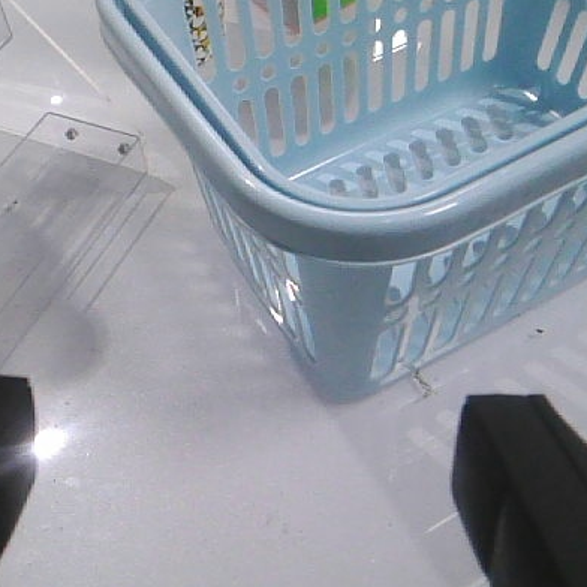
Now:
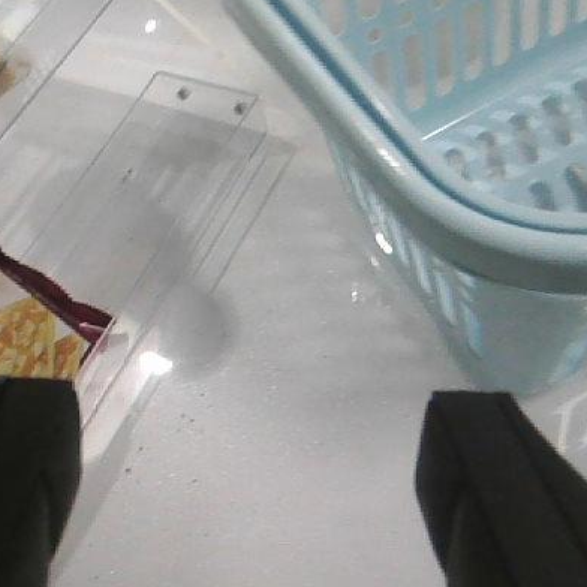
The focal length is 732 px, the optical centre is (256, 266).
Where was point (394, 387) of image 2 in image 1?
[247, 394]
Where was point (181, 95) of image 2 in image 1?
[69, 135]
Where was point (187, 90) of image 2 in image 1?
[75, 131]
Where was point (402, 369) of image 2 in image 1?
[254, 379]
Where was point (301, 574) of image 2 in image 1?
[151, 562]
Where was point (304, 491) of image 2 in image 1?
[159, 488]
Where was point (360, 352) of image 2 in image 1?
[218, 365]
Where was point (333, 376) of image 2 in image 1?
[193, 386]
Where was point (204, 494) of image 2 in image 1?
[65, 494]
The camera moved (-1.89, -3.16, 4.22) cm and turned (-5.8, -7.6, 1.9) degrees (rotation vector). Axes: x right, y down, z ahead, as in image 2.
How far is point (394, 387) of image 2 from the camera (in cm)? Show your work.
In image 1: (247, 394)
Lens distortion: small
Corrected for the turn = (247, 394) rotated by (5.8, 7.6, -1.9) degrees = (347, 318)
Disparity in y = 318 - 387 = -69 px
Pixels from centre = 318 - 266 = 52 px
Depth = (focal length * move down - pixels from centre * move ahead) / disparity = (732 * (-3.16) - 52 * 4.22) / (-69) = (-2313.12 - 219.44) / (-69) = -2532.56 / (-69) = 36.7 cm
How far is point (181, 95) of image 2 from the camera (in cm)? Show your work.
In image 1: (69, 135)
Lens distortion: small
Corrected for the turn = (69, 135) rotated by (5.8, 7.6, -1.9) degrees = (161, 66)
Disparity in y = 66 - 95 = -29 px
Pixels from centre = 66 - 266 = -200 px
Depth = (focal length * move down - pixels from centre * move ahead) / disparity = (732 * (-3.16) - (-200) * 4.22) / (-29) = (-2313.12 - (-844)) / (-29) = -1469.12 / (-29) = 50.7 cm
